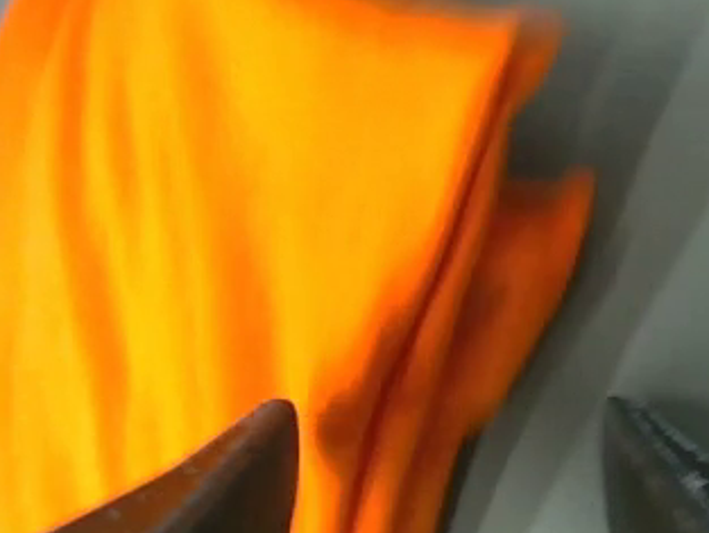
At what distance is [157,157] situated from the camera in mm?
214

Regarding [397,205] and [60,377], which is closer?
[397,205]

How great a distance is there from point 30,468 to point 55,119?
0.316ft

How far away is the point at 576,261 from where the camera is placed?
0.507 ft

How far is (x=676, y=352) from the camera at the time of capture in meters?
0.139

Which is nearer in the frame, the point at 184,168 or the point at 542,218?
the point at 542,218

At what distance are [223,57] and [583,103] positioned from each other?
8.0 centimetres

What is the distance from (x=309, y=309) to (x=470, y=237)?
0.041 meters

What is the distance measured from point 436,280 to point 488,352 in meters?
0.017

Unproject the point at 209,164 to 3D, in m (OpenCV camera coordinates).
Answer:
(-0.031, -0.022, 0.198)

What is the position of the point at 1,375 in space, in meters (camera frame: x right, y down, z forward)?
(-0.103, 0.032, 0.276)

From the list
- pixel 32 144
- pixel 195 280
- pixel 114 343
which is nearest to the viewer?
pixel 195 280

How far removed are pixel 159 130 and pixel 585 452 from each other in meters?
0.123

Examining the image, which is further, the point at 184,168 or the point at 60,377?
the point at 60,377

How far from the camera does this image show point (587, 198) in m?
0.151

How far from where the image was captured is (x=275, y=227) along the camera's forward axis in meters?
0.181

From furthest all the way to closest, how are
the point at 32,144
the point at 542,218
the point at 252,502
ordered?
the point at 32,144, the point at 542,218, the point at 252,502

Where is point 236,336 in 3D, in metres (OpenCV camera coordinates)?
(-0.024, 0.015, 0.188)

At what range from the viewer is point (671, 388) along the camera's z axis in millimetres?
139

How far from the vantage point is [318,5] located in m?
0.171

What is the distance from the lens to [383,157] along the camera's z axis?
15.5 centimetres

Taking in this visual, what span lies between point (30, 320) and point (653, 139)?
18.6 centimetres

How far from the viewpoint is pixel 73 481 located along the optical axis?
24.1 cm
